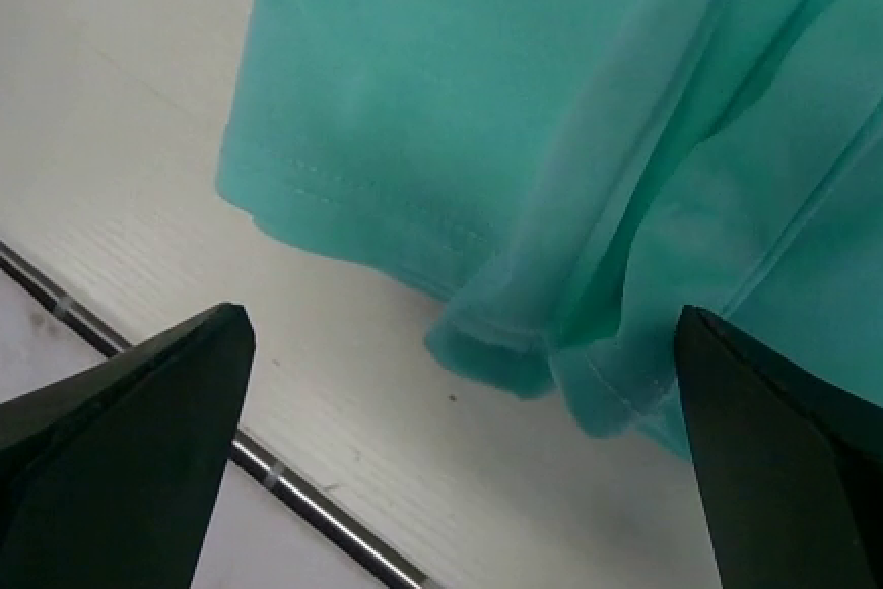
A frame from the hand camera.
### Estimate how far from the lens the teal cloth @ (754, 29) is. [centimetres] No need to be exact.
15 centimetres or so.

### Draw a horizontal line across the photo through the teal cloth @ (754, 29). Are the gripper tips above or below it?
The gripper tips appear below the teal cloth @ (754, 29) in the photo.

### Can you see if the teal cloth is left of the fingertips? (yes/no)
No

